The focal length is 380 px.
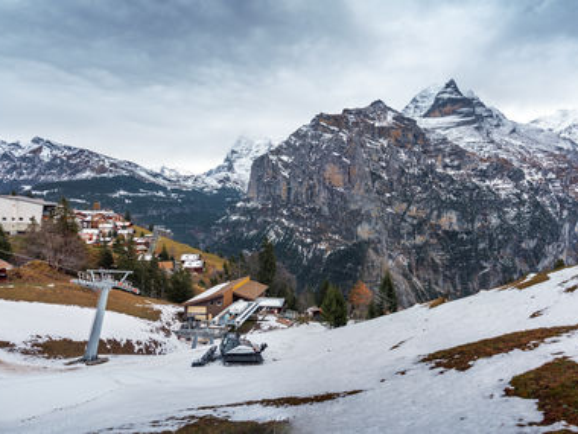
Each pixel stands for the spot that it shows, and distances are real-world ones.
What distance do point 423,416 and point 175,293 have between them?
72.8m

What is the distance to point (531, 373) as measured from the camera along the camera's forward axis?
400 inches

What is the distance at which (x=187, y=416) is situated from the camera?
11435 millimetres

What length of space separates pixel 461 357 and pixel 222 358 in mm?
14757

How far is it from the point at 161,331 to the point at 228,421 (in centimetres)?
4009

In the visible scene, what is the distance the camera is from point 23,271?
5392 centimetres

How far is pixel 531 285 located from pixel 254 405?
22.7 metres

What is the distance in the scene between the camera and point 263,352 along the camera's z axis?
2929cm

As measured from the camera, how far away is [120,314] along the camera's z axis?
44.4 m

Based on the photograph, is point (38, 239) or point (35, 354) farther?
point (38, 239)

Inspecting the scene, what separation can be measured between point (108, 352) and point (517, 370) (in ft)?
113

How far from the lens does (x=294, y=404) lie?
1176cm

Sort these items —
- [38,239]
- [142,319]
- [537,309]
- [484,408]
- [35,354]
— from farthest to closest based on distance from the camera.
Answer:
1. [38,239]
2. [142,319]
3. [35,354]
4. [537,309]
5. [484,408]

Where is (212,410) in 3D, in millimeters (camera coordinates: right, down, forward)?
(-2533, 6196, 12003)

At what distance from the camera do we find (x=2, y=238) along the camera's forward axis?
69.8 meters

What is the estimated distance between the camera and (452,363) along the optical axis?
13618mm

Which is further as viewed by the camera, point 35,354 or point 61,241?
point 61,241

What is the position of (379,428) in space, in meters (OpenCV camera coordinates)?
(1.92, 4.68, 8.77)

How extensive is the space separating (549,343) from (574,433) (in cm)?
738

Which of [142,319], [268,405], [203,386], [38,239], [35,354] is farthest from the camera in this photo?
[38,239]

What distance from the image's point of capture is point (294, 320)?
239ft

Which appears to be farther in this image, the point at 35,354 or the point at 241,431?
the point at 35,354

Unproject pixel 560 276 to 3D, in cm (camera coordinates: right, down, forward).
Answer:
(1779, 397, 2814)
